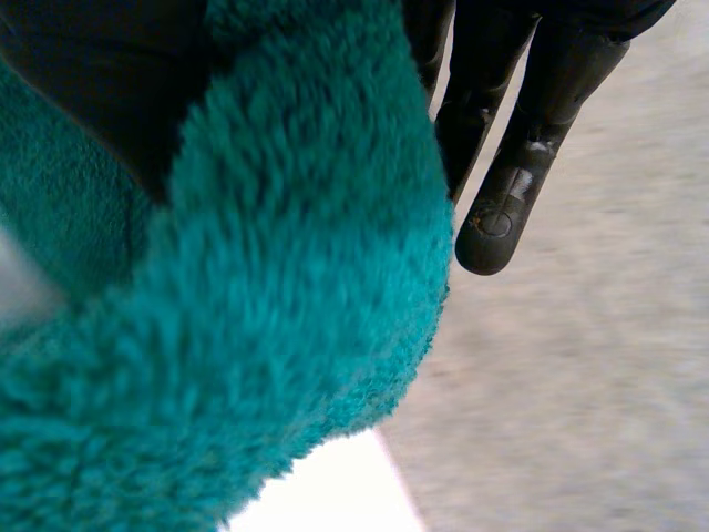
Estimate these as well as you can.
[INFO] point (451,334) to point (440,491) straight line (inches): 7.4
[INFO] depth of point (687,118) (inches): 18.5
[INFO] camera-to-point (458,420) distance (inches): 20.3
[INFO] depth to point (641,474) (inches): 18.0
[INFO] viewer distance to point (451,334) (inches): 20.7
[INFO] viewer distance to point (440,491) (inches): 20.3
